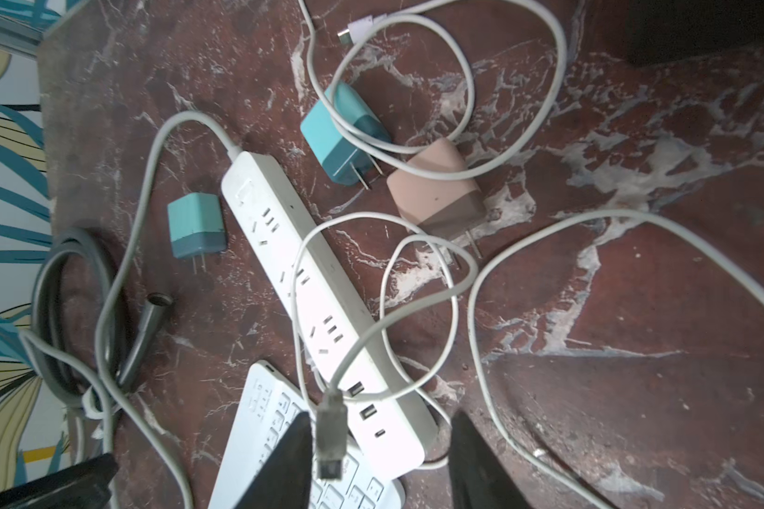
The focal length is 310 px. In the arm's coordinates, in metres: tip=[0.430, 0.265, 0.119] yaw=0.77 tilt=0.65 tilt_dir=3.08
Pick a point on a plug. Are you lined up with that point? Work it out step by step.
Plug: pixel (332, 426)
Where the gripper would land if lowered straight down: (380, 427)
Offset right in the image ≈ -0.003 m
Offset up in the image ≈ 0.010 m
Image right, in the arm's axes = (cos(yaw), sin(yaw)) = (cos(0.77), sin(0.77)) = (0.718, 0.696)
Image up, in the arm's axes = (-sin(yaw), cos(yaw)) = (-0.696, 0.718)
Move = offset right · image right + offset up · image up = -0.003 · (0.718, 0.696) + 0.010 · (-0.696, 0.718) = (-0.009, 0.005) m
Goal = tip + move = (0.430, 0.265) + (-0.009, 0.005) = (0.421, 0.270) m
Distance to move = √((-0.009)² + 0.005²) = 0.010 m
Lined up (within 0.02 m)? 0.010 < 0.02, so yes
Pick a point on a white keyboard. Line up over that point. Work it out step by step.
White keyboard: pixel (356, 504)
Where the gripper would land if lowered straight down: (380, 427)
Offset right in the image ≈ -0.072 m
Offset up in the image ≈ -0.119 m
Image right, in the arm's axes = (cos(yaw), sin(yaw)) = (cos(0.77), sin(0.77)) = (0.718, 0.696)
Image up, in the arm's axes = (-sin(yaw), cos(yaw)) = (-0.696, 0.718)
Move = offset right · image right + offset up · image up = -0.072 · (0.718, 0.696) + (-0.119) · (-0.696, 0.718) = (0.031, -0.136) m
Goal = tip + move = (0.430, 0.265) + (0.031, -0.136) = (0.461, 0.129) m
Distance to move = √(0.031² + (-0.136)²) = 0.139 m
Already lined up (within 0.02 m)? 0.139 ≥ 0.02, so no
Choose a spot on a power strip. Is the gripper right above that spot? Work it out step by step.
Power strip: pixel (394, 428)
Where the gripper would land if lowered straight down: (380, 427)
Offset right in the image ≈ -0.032 m (measured parallel to the ground, though from here the point appears right of the landing spot)
Offset up in the image ≈ -0.047 m
Image right, in the arm's axes = (cos(yaw), sin(yaw)) = (cos(0.77), sin(0.77)) = (0.718, 0.696)
Image up, in the arm's axes = (-sin(yaw), cos(yaw)) = (-0.696, 0.718)
Move = offset right · image right + offset up · image up = -0.032 · (0.718, 0.696) + (-0.047) · (-0.696, 0.718) = (0.010, -0.056) m
Goal = tip + move = (0.430, 0.265) + (0.010, -0.056) = (0.440, 0.209) m
Distance to move = √(0.010² + (-0.056)²) = 0.057 m
Lined up (within 0.02 m)? 0.057 ≥ 0.02, so no
